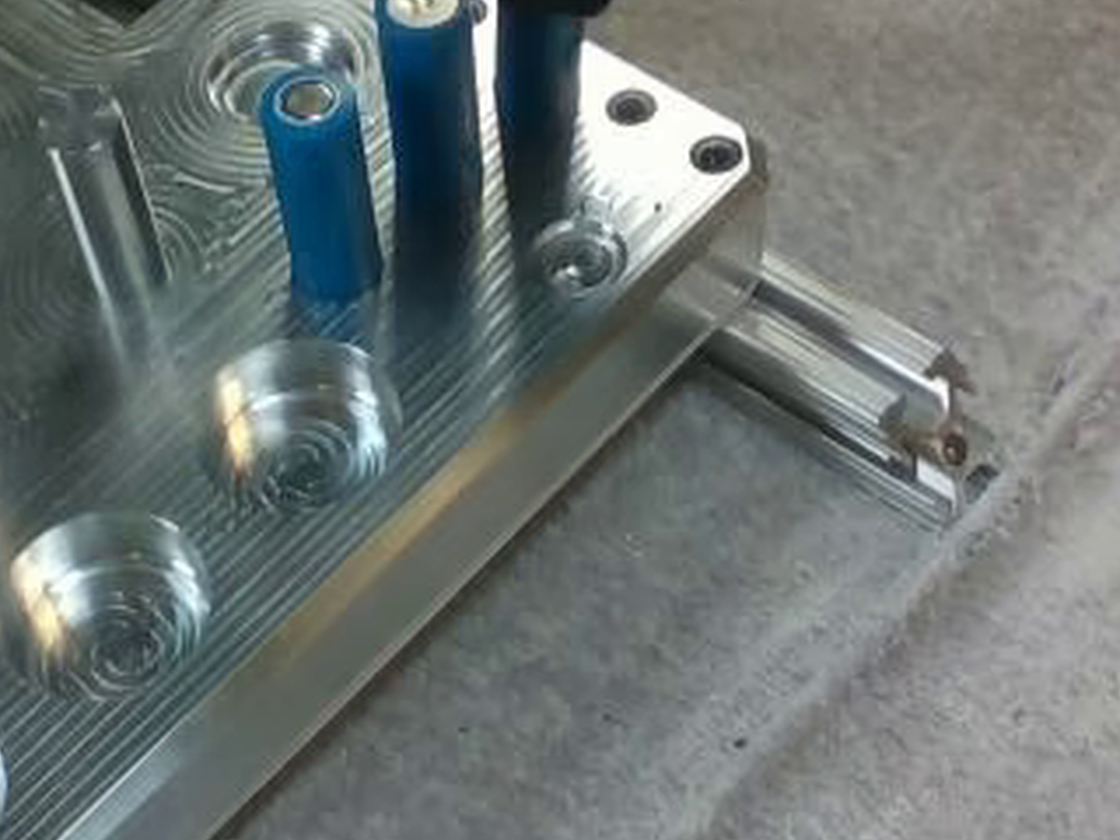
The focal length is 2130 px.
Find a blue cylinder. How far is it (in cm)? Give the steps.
Location: (309, 106)
Edges: (300, 70), (346, 300)
Span in the image = √((346 - 300)² + (300 - 70)²) = 235 px
Real span ≈ 4.5 cm
Depth = focal length × real span / span in the image = 2130 × 4.5 / 235 = 40.8 cm
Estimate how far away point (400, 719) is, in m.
0.419
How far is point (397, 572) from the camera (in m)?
0.387
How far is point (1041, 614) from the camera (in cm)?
41.6
